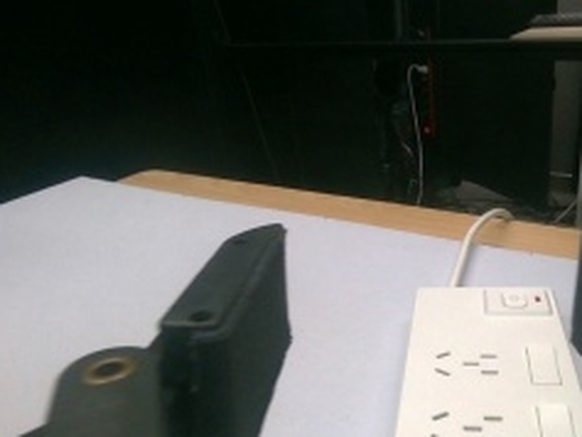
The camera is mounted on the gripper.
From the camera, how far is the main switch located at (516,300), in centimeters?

29.5 cm

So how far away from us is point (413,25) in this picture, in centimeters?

206.9 cm

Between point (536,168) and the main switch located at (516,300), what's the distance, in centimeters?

161.6 cm

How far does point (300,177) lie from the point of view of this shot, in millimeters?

1663 mm

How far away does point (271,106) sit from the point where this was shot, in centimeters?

155.2 cm

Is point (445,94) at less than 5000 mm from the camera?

yep

